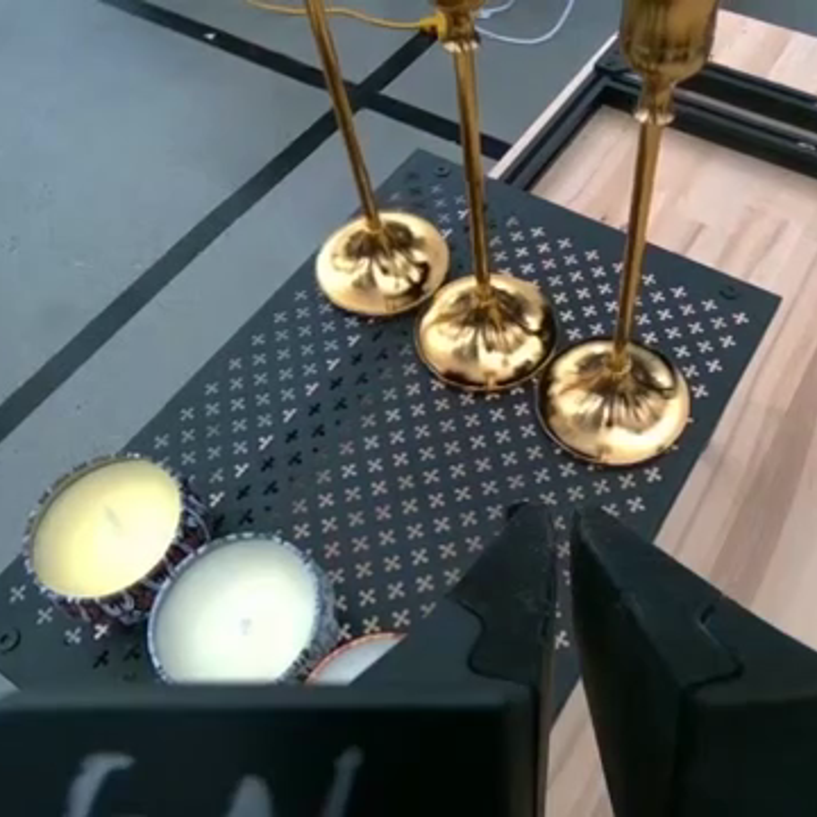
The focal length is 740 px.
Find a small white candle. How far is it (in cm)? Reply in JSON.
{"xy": [243, 625], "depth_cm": 24.8}
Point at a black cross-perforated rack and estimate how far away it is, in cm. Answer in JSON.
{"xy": [359, 461], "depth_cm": 31.8}
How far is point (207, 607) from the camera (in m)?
0.252
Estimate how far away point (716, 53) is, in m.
0.687
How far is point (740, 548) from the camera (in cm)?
43.6
